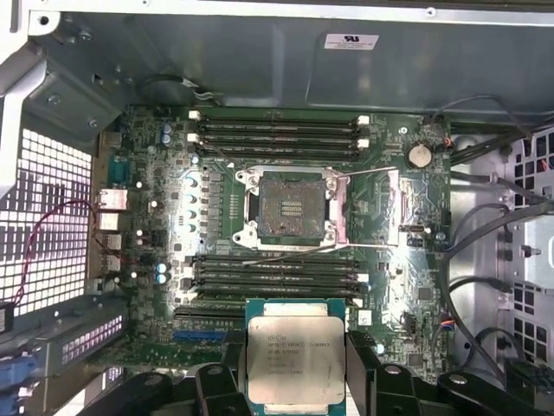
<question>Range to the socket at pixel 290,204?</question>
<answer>approximately 30.8cm</answer>
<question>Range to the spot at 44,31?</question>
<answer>approximately 16.7cm</answer>
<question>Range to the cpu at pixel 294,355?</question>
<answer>approximately 15.2cm</answer>
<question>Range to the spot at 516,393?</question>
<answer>approximately 24.4cm</answer>
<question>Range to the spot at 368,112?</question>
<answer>approximately 31.5cm</answer>
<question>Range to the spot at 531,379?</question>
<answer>approximately 22.8cm</answer>
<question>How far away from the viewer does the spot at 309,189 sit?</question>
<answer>approximately 30.8cm</answer>
